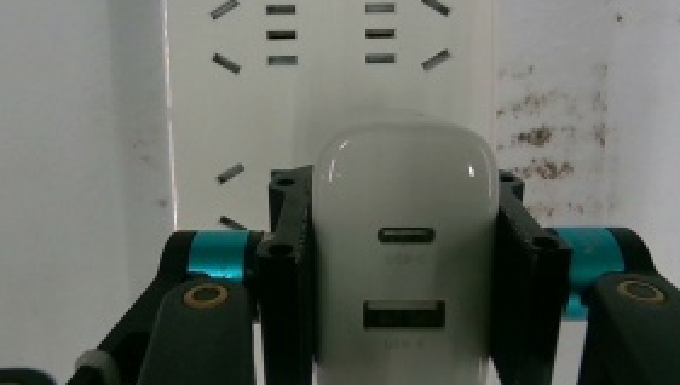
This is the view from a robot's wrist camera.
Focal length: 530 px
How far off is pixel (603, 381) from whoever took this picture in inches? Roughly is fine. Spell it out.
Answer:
Three inches
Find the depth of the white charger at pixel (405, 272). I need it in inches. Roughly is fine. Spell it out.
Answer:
Three inches
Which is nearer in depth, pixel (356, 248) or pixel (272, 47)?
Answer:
Pixel (356, 248)
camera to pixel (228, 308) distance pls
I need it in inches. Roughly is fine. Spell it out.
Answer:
Three inches
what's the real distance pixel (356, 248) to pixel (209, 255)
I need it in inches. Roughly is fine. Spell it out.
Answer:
One inch
